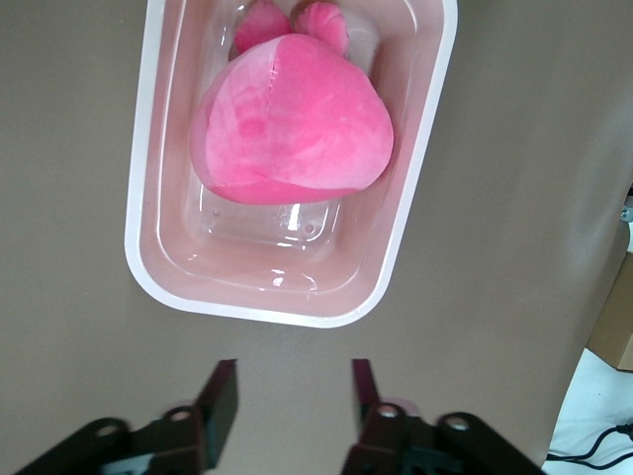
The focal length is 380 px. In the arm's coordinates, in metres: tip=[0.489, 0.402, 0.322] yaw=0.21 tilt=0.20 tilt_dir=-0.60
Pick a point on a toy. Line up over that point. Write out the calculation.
Toy: pixel (291, 126)
Going straight down, the gripper lands at: (270, 223)
Offset right in the image ~ 0.017 m
Offset up in the image ~ 0.108 m
Image right, in the arm's axes = (cos(yaw), sin(yaw)) = (cos(0.21), sin(0.21)) = (0.978, 0.208)
Image up, in the arm's axes = (-sin(yaw), cos(yaw)) = (-0.208, 0.978)
Move = offset right * image right + offset up * image up = 0.017 * (0.978, 0.208) + 0.108 * (-0.208, 0.978) = (-0.006, 0.109) m
Target = tip + move = (0.489, 0.402) + (-0.006, 0.109) = (0.483, 0.511) m
Length of the move = sqrt((-0.006)**2 + 0.109**2) = 0.109 m
Lined up before moving (within 0.02 m)? 0.109 >= 0.02, so no
